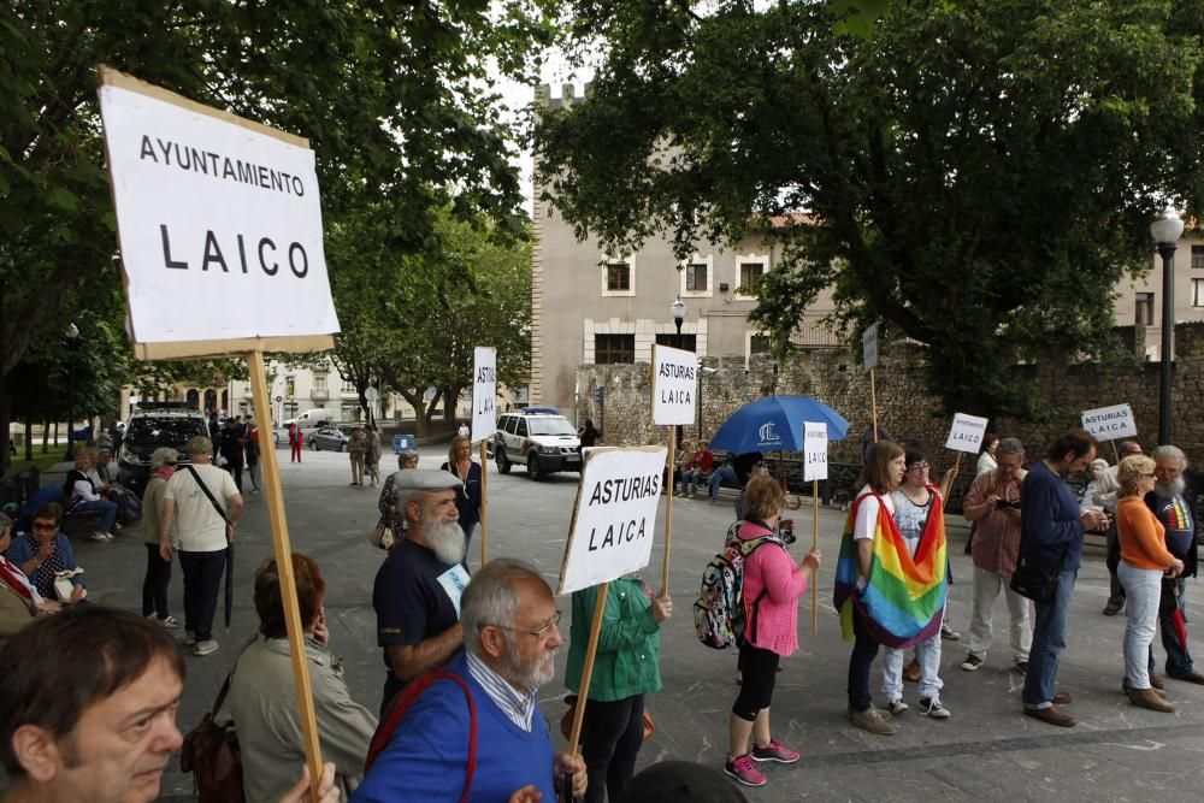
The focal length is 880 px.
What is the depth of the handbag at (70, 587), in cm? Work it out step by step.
Edge pixels: (67, 569), (73, 603)
True size ≈ 25.7 cm
Size in the image = √((73 - 67)² + (603 - 569)²) = 35 px
Depth = focal length × true size / size in the image = 880 × 25.7 / 35 = 646.2 cm
